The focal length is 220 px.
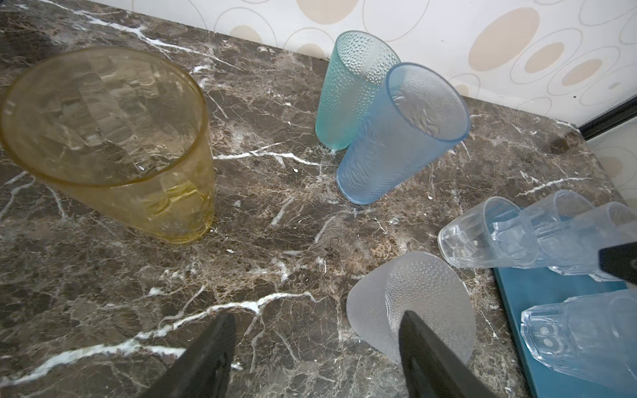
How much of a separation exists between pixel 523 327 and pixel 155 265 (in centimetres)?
43.3

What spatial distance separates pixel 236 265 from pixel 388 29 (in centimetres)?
42.1

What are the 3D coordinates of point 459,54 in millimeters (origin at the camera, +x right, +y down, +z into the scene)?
(273, -256, 425)

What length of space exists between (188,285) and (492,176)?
491mm

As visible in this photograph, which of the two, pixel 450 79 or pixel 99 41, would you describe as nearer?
pixel 99 41

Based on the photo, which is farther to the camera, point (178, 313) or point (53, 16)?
point (53, 16)

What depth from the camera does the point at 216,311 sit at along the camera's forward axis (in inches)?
8.18

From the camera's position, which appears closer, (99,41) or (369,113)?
(369,113)

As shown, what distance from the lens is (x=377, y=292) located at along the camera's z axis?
0.164m

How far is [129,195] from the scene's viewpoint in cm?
10.3

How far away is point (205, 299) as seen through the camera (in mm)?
209

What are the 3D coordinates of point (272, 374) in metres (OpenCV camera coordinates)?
(-0.039, 0.149, 0.201)

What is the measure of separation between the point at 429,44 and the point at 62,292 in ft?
1.899

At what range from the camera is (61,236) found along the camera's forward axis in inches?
7.77

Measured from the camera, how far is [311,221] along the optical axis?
0.270m

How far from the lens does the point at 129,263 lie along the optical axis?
204mm

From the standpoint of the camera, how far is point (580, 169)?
19.55 inches
